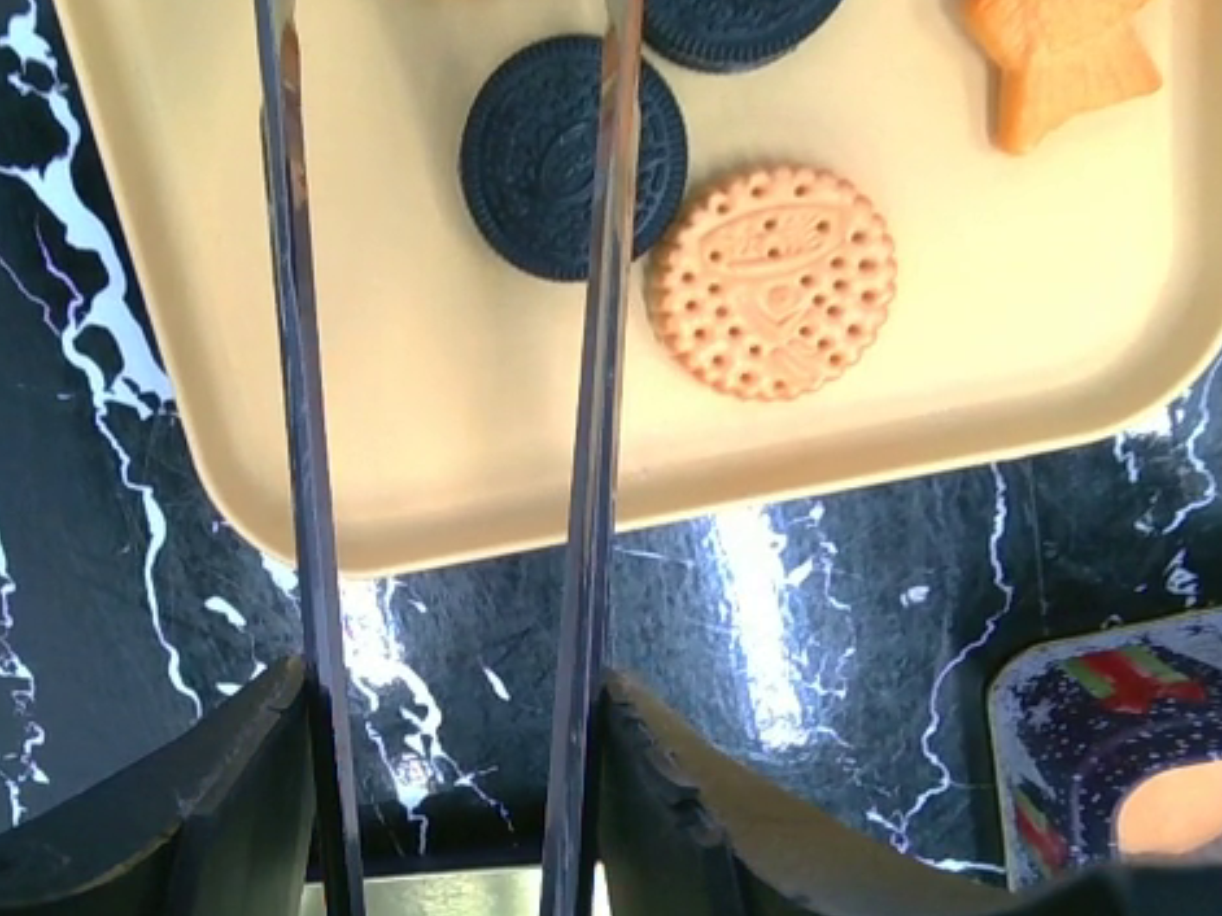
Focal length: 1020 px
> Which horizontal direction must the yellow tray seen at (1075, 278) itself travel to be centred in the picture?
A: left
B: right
A
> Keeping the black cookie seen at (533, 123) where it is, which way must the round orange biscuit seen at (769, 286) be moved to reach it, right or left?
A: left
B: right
A
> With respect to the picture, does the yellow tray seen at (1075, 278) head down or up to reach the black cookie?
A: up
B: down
A
